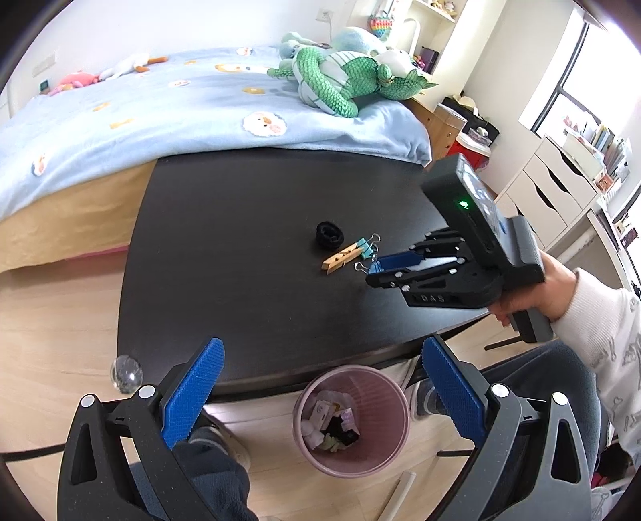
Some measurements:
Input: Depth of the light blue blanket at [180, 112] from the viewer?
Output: 14.6 inches.
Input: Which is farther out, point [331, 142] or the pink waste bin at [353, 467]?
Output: Point [331, 142].
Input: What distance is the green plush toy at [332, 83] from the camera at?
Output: 17.4 inches.
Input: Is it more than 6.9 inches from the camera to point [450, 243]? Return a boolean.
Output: True
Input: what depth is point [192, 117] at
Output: 14.1 inches.
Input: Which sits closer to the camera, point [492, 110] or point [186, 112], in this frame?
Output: Point [186, 112].
